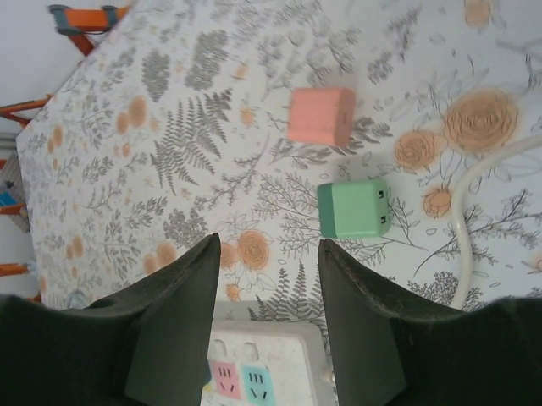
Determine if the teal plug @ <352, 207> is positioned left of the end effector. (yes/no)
no
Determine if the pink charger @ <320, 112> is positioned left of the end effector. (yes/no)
no
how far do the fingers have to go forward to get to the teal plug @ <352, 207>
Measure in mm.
66 mm
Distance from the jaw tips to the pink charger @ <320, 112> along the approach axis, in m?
0.125 m
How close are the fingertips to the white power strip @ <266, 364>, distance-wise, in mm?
187 mm
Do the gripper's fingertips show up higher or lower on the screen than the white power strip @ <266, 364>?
higher
